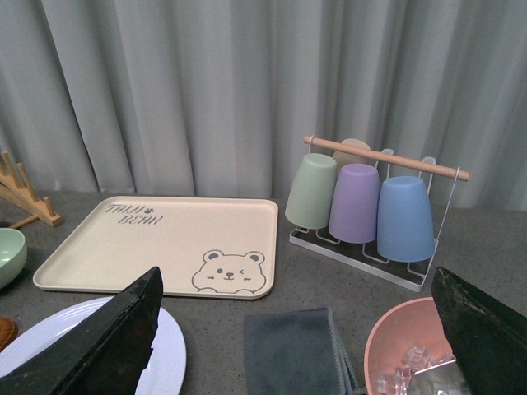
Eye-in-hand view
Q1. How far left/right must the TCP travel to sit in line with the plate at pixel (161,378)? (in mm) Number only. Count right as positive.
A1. -122

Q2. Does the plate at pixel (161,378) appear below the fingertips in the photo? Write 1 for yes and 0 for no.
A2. 1

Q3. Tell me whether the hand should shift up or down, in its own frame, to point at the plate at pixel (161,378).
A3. down

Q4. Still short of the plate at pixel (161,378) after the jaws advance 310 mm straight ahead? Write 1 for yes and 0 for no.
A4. 0

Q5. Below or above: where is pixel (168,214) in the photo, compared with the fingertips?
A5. above

